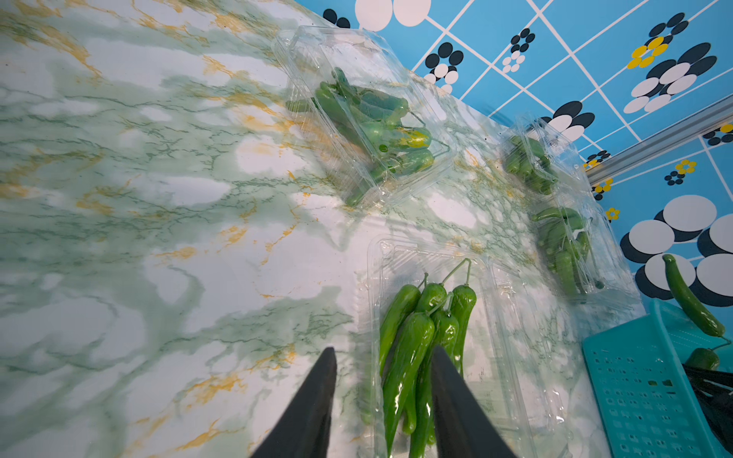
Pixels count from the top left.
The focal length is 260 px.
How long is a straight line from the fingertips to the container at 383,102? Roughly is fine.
around 25 cm
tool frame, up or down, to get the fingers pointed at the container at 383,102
up
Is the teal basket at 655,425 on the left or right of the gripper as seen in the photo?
right
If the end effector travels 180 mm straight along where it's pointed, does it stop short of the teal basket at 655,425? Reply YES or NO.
NO
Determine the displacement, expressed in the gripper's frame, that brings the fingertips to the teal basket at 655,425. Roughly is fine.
right 30 cm / down 23 cm / forward 9 cm
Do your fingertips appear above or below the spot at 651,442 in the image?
above
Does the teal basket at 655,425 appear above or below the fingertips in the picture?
below
